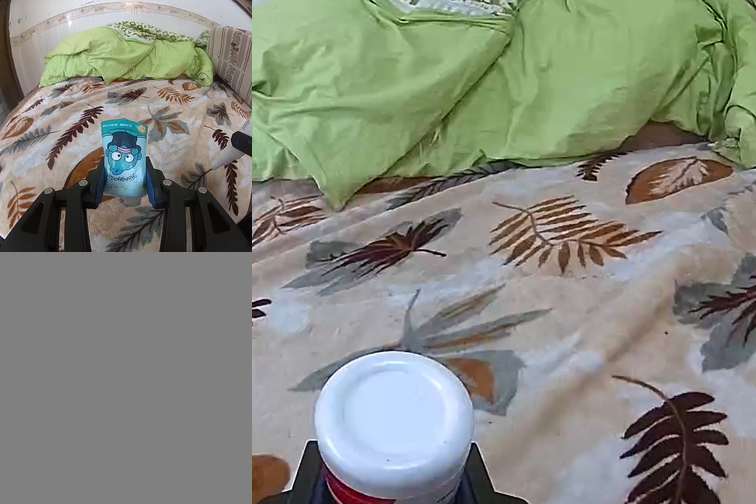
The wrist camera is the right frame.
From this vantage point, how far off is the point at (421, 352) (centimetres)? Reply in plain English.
It's about 32.4 centimetres away.

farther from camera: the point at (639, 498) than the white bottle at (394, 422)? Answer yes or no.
yes

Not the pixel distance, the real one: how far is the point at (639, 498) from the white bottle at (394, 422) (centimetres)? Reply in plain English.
Estimated: 16.4 centimetres.

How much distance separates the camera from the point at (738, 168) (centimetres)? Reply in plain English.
Around 54.7 centimetres.

